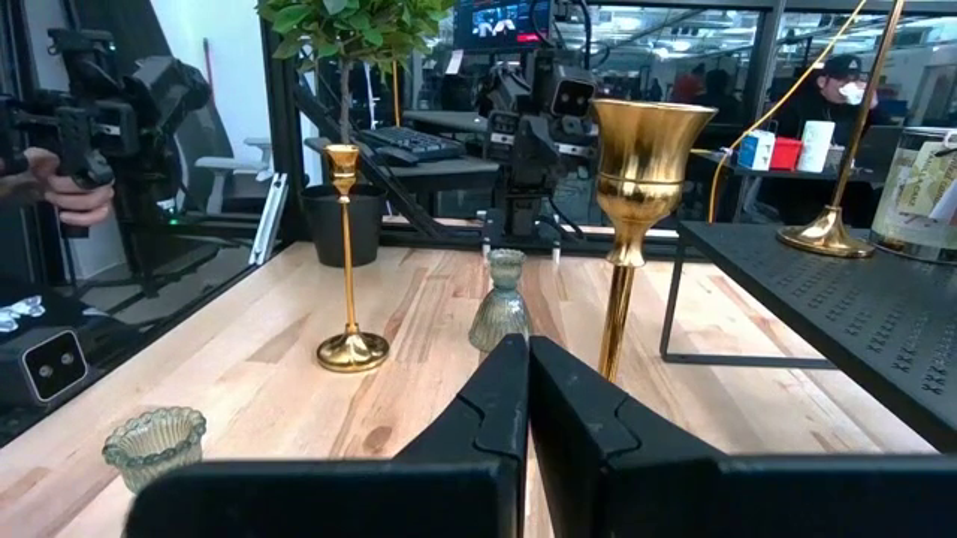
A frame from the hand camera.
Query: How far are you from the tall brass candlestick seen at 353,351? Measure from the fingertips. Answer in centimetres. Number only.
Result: 37.1
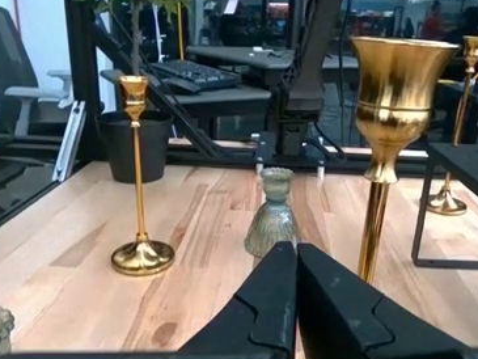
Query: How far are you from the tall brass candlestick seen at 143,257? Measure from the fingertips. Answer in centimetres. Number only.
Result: 37.1
